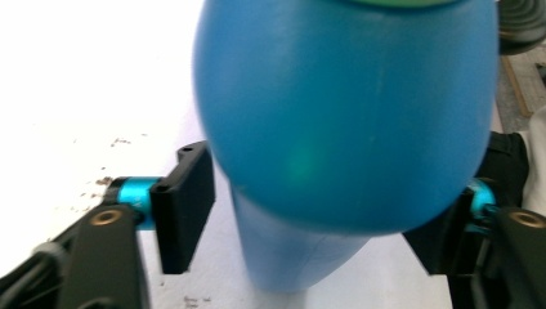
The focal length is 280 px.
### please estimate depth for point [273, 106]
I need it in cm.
approximately 6.1 centimetres

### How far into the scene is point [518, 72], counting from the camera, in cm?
approximately 128.1 centimetres

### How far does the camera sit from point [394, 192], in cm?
approximately 6.3 centimetres

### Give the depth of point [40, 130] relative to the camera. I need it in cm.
approximately 21.8 centimetres

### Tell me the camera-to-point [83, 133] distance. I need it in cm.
approximately 21.9 centimetres

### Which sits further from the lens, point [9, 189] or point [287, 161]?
point [9, 189]

